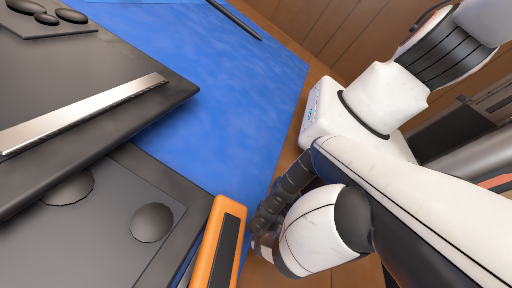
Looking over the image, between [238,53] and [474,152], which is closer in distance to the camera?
[474,152]

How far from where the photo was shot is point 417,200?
0.07 meters

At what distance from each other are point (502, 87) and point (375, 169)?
22.44 inches

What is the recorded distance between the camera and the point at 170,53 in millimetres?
378

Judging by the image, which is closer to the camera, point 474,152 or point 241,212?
point 241,212

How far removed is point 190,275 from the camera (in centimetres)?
17.3

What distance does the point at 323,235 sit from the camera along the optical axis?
0.10m

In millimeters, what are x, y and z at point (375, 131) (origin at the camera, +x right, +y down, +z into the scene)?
(277, -29, 434)

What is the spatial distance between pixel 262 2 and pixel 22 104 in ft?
4.83

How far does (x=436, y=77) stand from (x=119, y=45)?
549 millimetres

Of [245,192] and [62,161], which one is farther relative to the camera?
[245,192]

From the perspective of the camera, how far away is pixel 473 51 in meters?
0.31

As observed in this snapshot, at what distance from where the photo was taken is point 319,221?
9.7cm

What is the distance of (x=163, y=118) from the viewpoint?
271 mm

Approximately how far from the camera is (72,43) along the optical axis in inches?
9.54

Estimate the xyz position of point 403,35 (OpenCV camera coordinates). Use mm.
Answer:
(912, -671, 1157)

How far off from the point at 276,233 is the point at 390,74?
405 millimetres

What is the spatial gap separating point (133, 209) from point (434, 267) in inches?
8.05

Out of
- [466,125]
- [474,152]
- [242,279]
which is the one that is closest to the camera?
[242,279]

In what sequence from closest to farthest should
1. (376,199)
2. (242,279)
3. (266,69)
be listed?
(376,199)
(242,279)
(266,69)

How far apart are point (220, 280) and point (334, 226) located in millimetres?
130

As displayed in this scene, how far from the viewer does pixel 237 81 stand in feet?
1.46

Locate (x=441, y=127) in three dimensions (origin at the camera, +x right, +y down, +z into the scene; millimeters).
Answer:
(457, -41, 462)
